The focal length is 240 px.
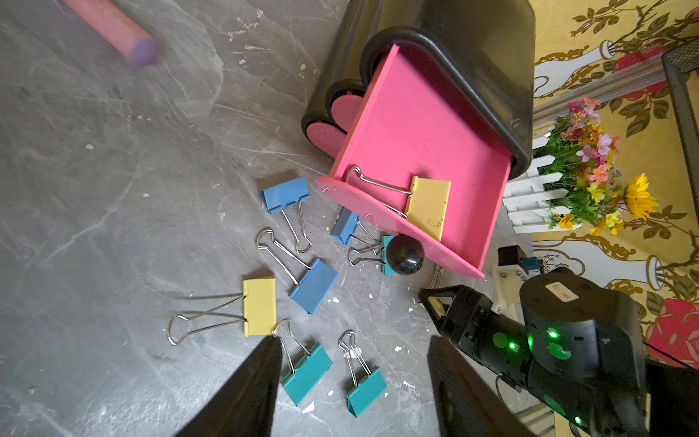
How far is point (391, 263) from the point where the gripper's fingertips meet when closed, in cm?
10.3

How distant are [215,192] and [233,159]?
0.125 feet

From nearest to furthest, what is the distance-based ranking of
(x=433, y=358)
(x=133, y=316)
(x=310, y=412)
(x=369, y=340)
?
1. (x=433, y=358)
2. (x=133, y=316)
3. (x=310, y=412)
4. (x=369, y=340)

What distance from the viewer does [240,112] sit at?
264 mm

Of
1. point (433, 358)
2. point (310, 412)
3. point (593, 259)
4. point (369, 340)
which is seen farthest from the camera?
point (593, 259)

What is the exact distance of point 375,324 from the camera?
330 millimetres

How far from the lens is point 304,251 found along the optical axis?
0.924ft

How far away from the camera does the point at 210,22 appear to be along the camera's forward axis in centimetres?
25.7

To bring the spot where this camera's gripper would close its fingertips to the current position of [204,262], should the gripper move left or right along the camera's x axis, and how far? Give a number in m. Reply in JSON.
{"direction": "left", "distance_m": 0.138}

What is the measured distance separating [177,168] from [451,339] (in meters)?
0.339

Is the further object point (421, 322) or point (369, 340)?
point (421, 322)

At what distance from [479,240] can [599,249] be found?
23.11 inches

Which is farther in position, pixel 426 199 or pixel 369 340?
pixel 369 340

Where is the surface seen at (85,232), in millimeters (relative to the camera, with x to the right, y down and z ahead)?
(-205, 15, 188)

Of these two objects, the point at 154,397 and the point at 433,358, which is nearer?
the point at 433,358

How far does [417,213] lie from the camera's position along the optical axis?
0.215 metres

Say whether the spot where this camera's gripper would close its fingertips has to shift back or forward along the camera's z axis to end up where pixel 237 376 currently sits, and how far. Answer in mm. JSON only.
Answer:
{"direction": "back", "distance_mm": 23}

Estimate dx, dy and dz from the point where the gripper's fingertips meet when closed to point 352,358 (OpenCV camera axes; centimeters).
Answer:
(0.2, 12.0, 20.8)

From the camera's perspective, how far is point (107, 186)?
197 mm

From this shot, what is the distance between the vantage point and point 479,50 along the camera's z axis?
0.653 feet

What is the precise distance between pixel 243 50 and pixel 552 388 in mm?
442

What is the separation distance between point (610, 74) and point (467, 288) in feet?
2.333

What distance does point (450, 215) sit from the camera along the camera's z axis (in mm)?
243

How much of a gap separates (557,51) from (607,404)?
680 mm

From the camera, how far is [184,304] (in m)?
0.217

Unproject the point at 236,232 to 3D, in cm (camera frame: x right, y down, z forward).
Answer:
(-11.6, 1.9, 24.7)

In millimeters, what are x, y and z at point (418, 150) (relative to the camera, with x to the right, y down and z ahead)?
(63, -54, 227)
